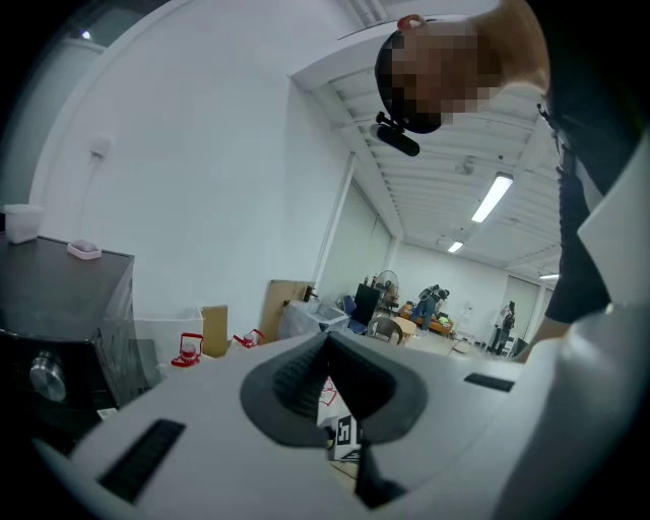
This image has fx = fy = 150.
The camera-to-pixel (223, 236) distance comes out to 0.85m.
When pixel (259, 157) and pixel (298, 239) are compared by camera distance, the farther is pixel (298, 239).
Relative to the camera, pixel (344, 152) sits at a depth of 1.58m.
